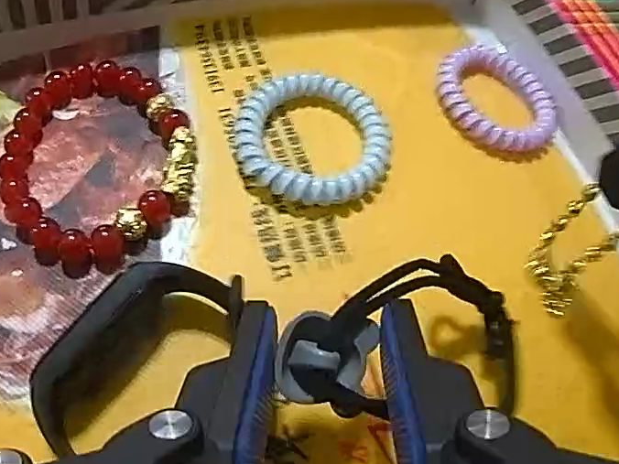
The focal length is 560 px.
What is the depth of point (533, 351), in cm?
16.5
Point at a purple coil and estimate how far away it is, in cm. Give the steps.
Pixel: (472, 123)
Edge pixels: (444, 60), (547, 143)
Size in the image = √((547 - 444)² + (143 - 60)²) = 132 px
Actual size ≈ 5.3 cm
Distance from the camera = focal length × actual size / size in the image = 560 × 5.3 / 132 = 22.5 cm
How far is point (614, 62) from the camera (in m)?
0.269
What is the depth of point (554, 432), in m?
0.151
